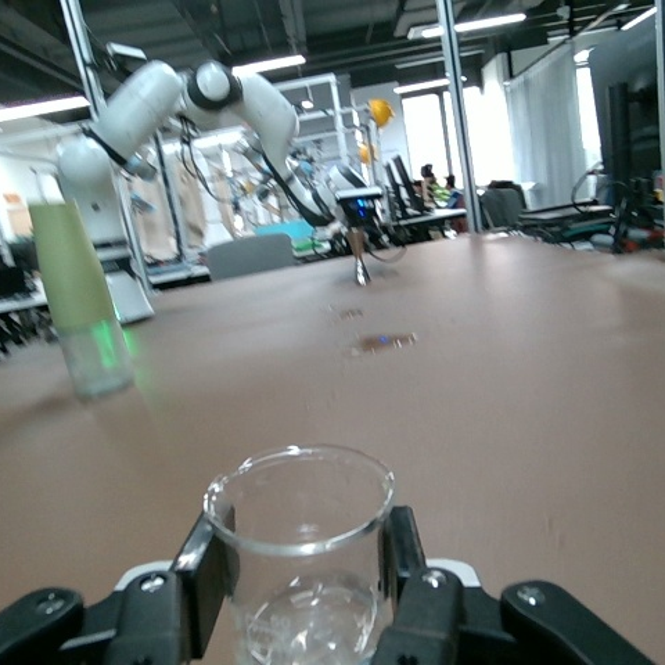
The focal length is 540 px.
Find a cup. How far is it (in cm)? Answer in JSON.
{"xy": [299, 516], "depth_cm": 16.8}
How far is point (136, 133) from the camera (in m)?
1.138
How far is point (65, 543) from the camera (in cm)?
32.1
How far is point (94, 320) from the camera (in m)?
0.628
